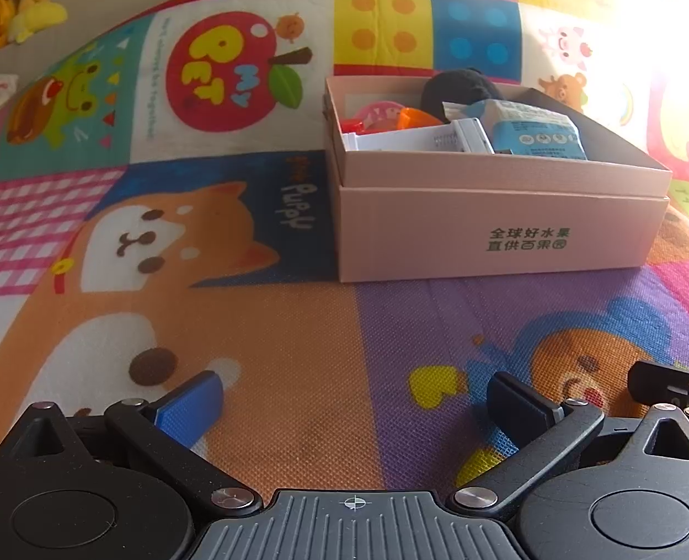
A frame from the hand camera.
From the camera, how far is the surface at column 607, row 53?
35.9cm

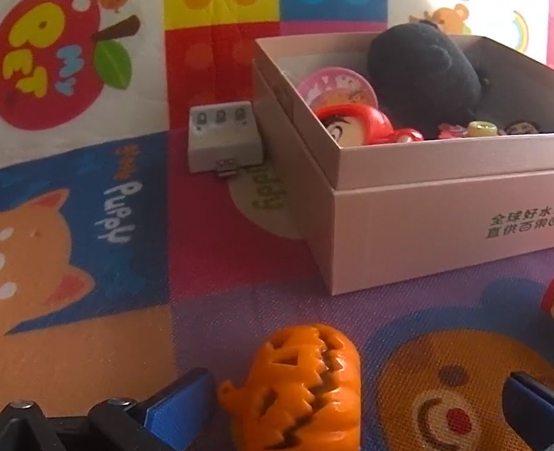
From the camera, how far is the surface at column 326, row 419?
11.1cm

